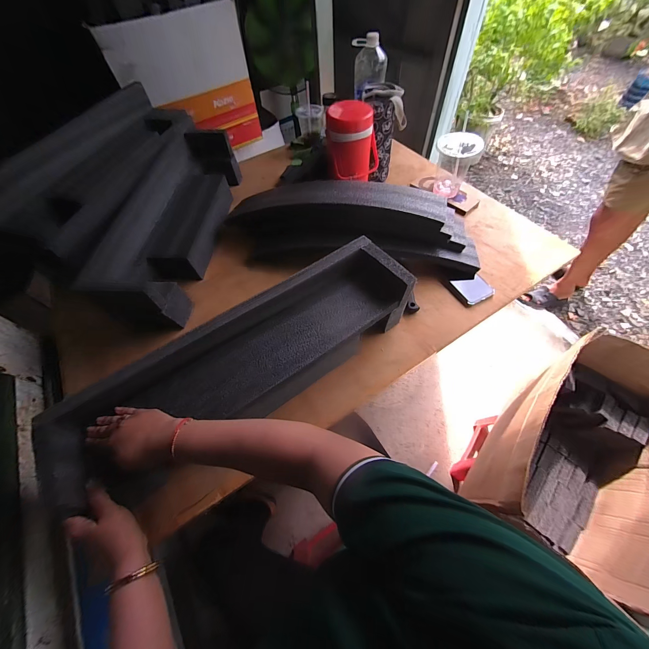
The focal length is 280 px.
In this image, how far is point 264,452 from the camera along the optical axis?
1.103 ft

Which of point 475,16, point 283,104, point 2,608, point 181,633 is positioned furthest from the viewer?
point 283,104

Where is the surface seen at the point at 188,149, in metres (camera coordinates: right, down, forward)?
(-0.429, -0.553, 0.877)

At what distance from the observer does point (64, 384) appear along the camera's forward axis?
23.94 inches

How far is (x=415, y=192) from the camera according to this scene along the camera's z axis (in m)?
0.685

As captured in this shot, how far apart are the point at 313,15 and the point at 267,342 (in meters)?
1.379

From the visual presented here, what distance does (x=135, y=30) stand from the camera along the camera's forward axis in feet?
2.957

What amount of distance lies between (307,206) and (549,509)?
1.033 meters

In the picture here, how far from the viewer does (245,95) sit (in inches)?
46.74

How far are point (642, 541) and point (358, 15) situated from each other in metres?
1.860

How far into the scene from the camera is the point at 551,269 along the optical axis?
0.694 metres

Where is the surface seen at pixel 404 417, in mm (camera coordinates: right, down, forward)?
(368, 425, 1275)

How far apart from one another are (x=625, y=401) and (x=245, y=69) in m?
1.702

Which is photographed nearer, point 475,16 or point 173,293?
point 173,293

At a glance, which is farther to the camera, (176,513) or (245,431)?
(176,513)

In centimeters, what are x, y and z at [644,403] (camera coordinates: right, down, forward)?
(82.2, 20.4, 71.3)

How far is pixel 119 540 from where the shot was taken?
0.369 meters

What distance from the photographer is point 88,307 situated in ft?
1.982

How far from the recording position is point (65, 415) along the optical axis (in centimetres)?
41.1

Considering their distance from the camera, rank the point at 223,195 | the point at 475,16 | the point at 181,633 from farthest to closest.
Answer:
the point at 475,16 > the point at 223,195 > the point at 181,633

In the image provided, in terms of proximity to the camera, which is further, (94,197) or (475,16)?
(475,16)

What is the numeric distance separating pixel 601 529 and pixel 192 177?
57.07 inches

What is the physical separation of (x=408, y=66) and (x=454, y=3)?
0.242m
